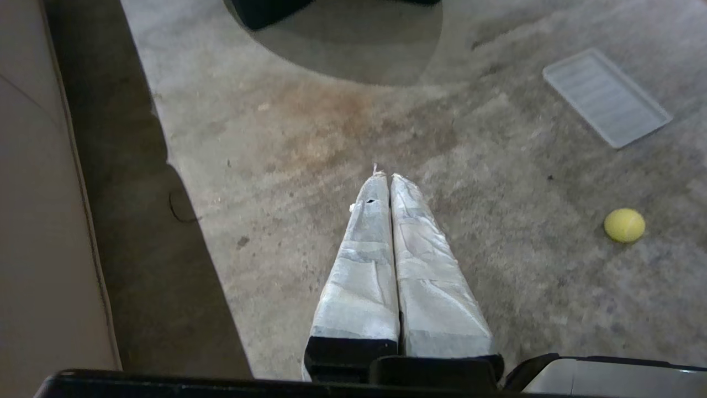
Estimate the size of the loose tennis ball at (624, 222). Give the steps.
Physical span ≈ 7.1 cm
Edges: (624, 208), (624, 244)
Span in pixels = 244 - 208 = 36 px
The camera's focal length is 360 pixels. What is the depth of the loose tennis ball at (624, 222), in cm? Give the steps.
Distance from the camera = focal length × physical span / span in pixels = 360 × 7.1 / 36 = 71.0 cm
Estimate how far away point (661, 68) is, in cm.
93.2
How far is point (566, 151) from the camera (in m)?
0.82
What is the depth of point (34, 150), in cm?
51.3
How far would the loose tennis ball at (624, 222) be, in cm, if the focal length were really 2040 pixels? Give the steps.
Distance from the camera = focal length × physical span / span in pixels = 2040 × 7.1 / 36 = 402.3 cm
